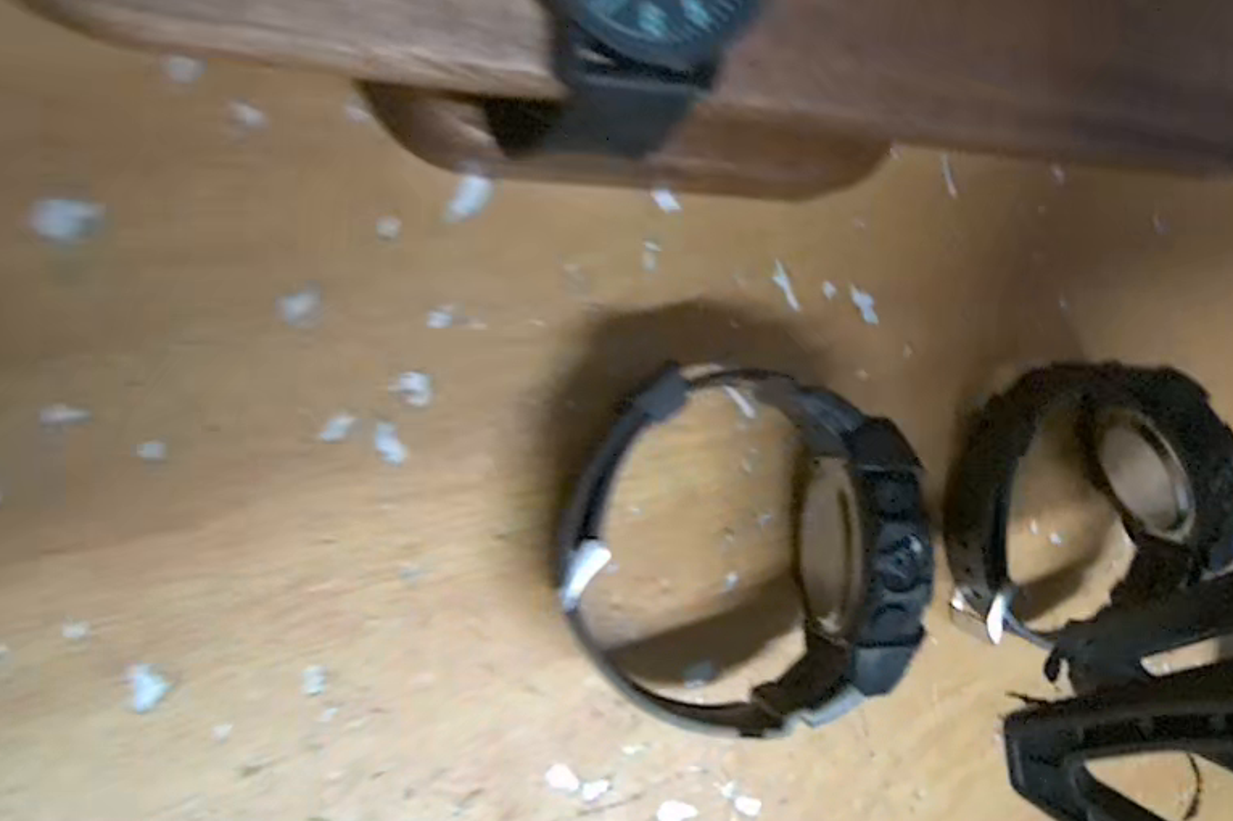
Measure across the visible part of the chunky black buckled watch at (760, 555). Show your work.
True size ~ 7.8 cm
Edges: (563, 516), (931, 590)
Size in the image = sqrt((931 - 563)**2 + (590 - 516)**2) = 375 px
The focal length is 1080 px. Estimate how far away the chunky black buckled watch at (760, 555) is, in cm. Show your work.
Depth = focal length * true size / size in the image = 1080 * 7.8 / 375 = 22.5 cm
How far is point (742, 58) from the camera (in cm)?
16.9
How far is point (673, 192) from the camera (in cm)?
25.2
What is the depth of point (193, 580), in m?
0.200
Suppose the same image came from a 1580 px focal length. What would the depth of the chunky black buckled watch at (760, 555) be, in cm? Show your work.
Depth = focal length * true size / size in the image = 1580 * 7.8 / 375 = 32.9 cm
